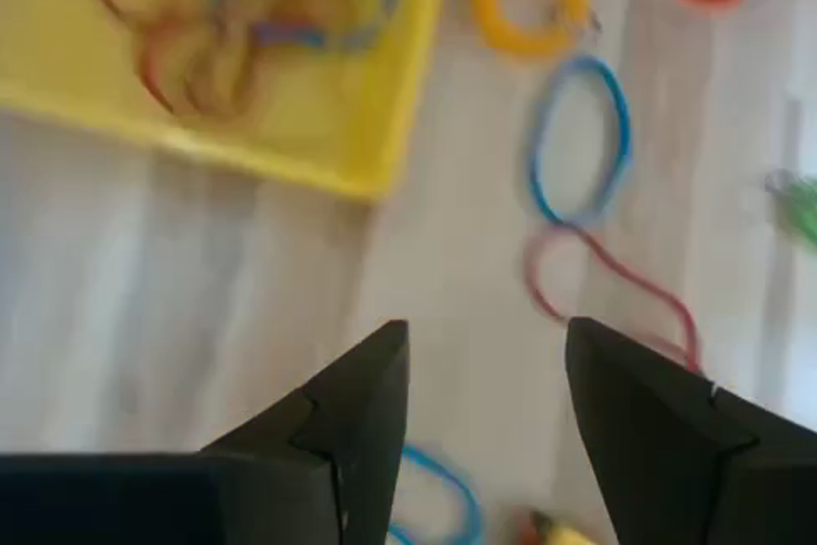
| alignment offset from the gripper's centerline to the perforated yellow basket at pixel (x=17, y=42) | Left: 0.156 meters, then up: 0.058 meters. |
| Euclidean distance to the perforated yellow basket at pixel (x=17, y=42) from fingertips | 0.194 meters. |
